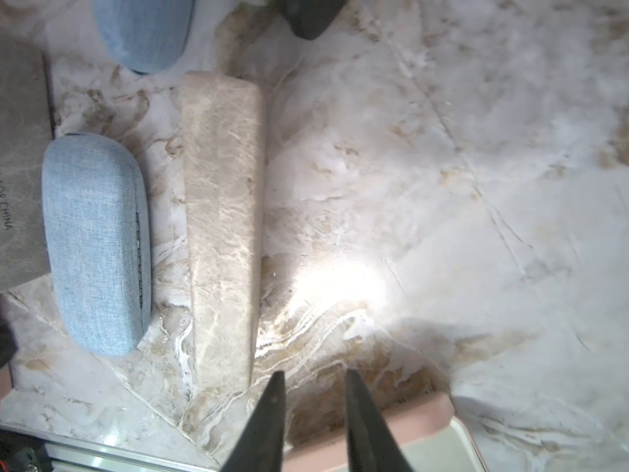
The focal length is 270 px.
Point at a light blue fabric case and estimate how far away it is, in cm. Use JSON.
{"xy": [92, 181], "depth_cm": 16.1}
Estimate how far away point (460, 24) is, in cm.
14.2
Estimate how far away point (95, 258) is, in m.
0.17
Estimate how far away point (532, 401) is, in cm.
20.6
